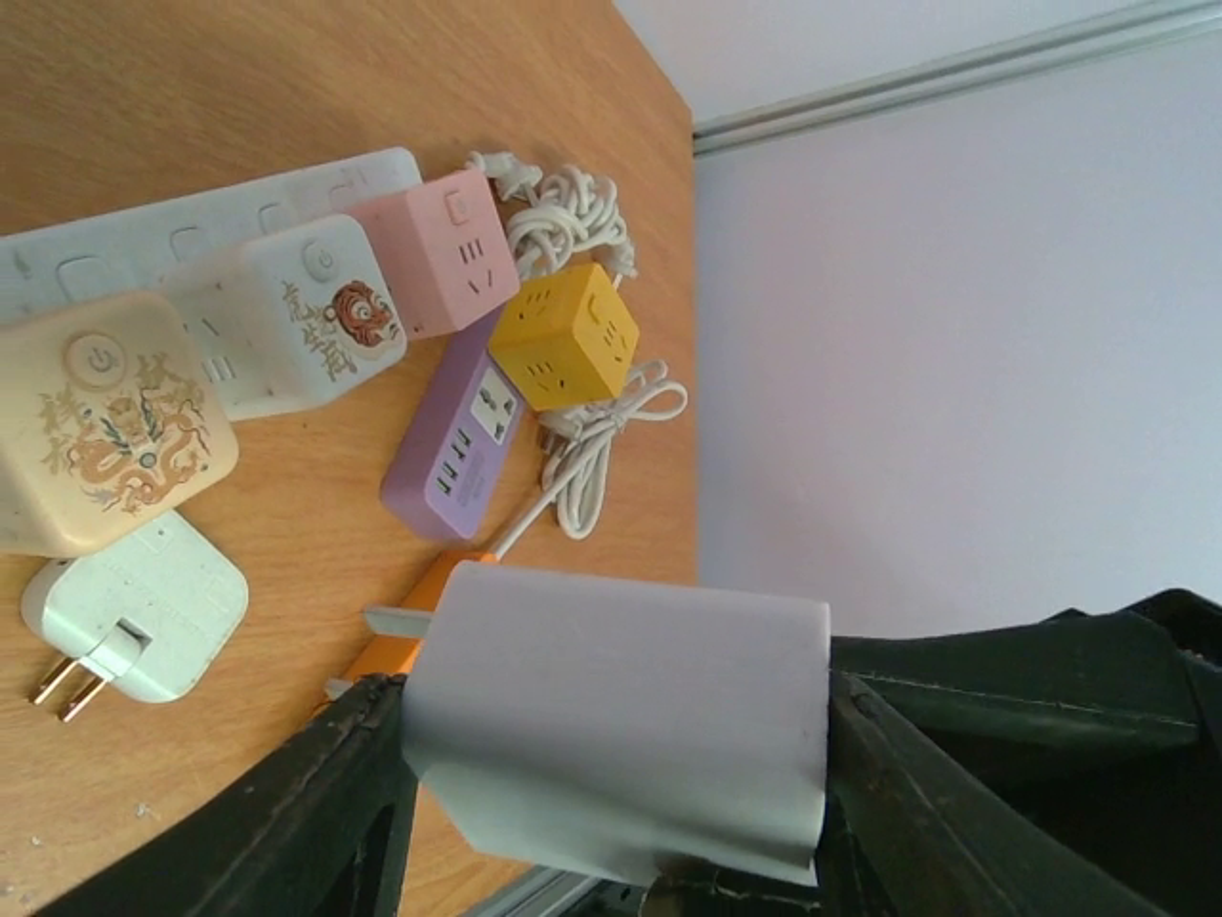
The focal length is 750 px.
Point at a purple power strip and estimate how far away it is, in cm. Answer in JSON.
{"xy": [440, 482], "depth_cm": 38.5}
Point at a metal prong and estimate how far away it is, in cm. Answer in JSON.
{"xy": [96, 686], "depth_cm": 25.7}
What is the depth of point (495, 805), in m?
0.096
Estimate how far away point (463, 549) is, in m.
0.445
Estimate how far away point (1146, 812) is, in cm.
11.5
